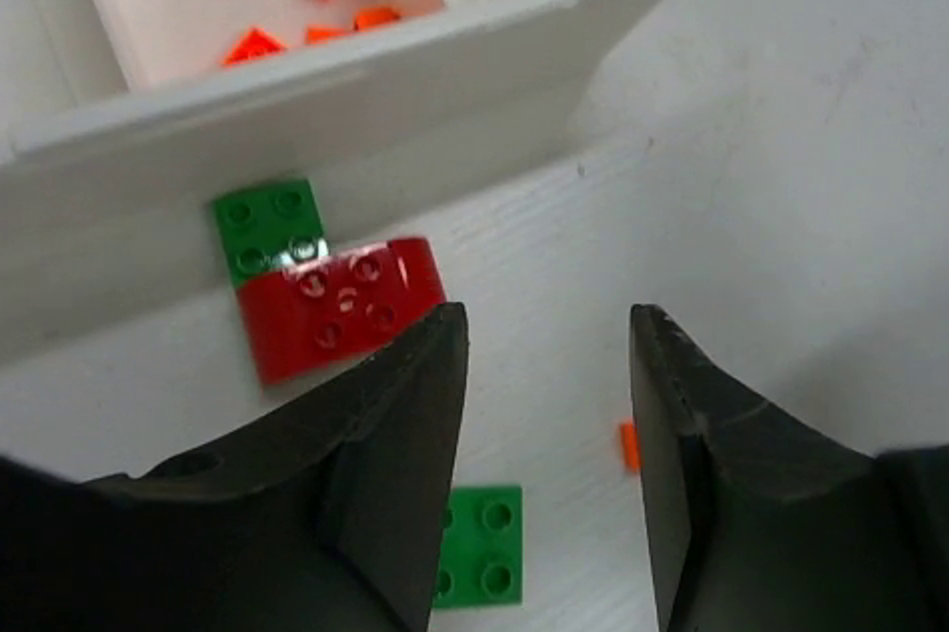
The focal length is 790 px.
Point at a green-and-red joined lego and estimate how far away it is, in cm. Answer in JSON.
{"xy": [335, 307], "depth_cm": 23.5}
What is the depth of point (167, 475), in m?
0.070
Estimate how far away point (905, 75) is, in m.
0.361
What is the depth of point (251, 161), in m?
0.233
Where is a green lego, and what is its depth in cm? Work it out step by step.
Pixel: (481, 547)
Edge pixels: (477, 487), (477, 607)
Size in pixels = 607 - 487 = 120 px
Physical size ~ 3.1 cm
Distance from the camera = focal length * physical size / size in pixels = 790 * 3.1 / 120 = 20.4 cm
